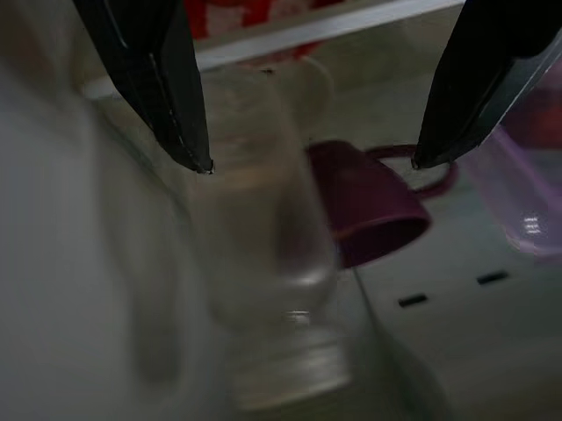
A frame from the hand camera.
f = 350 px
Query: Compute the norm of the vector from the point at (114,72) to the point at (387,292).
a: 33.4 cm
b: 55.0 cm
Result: a
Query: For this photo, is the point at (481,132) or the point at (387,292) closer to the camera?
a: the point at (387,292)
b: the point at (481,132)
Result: b
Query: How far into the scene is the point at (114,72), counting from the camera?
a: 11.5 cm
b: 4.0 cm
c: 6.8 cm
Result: c
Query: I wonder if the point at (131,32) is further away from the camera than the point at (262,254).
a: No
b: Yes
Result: a
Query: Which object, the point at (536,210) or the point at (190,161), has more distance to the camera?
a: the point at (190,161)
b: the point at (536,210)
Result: b
